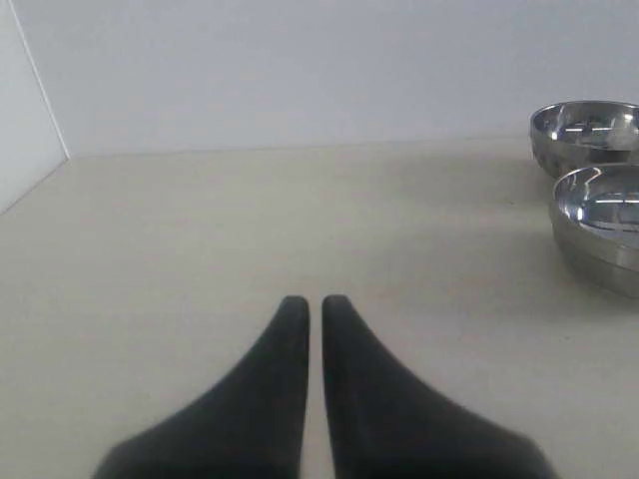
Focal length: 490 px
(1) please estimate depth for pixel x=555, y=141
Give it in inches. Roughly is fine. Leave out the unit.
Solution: 19
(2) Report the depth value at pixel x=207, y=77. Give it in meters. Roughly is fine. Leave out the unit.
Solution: 0.63
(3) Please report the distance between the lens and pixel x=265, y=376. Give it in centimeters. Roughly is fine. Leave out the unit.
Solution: 8
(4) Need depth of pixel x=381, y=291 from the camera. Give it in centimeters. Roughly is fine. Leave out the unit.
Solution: 41
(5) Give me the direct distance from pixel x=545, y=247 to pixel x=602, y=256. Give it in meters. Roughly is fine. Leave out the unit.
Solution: 0.09
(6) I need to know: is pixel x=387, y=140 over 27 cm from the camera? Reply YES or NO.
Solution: YES
